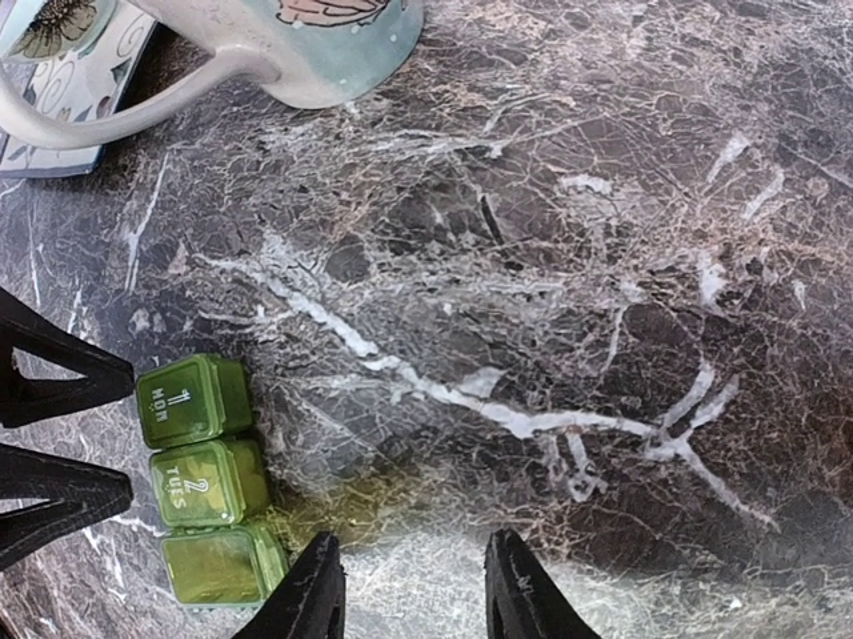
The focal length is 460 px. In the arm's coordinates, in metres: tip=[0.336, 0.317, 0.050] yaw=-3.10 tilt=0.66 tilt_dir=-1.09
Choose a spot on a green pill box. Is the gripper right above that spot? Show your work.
Green pill box: at (191, 400)
Where the gripper would land: (456, 509)
Offset right in the picture ≈ -0.083 m
Offset up in the picture ≈ 0.031 m
Picture right, in the arm's axes = (cos(yaw), sin(yaw)) = (cos(-3.10), sin(-3.10)) = (-0.999, -0.042)
Picture up, in the arm's axes = (-sin(yaw), cos(yaw)) = (0.042, -0.999)
Move = offset right * picture right + offset up * picture up = -0.083 * (-0.999, -0.042) + 0.031 * (0.042, -0.999) = (0.084, -0.027) m
New position = tip + move = (0.336, 0.317) + (0.084, -0.027) = (0.420, 0.290) m
Length of the move = sqrt(0.084^2 + (-0.027)^2) = 0.088 m
Lined up (within 0.02 m)? 0.088 >= 0.02, so no
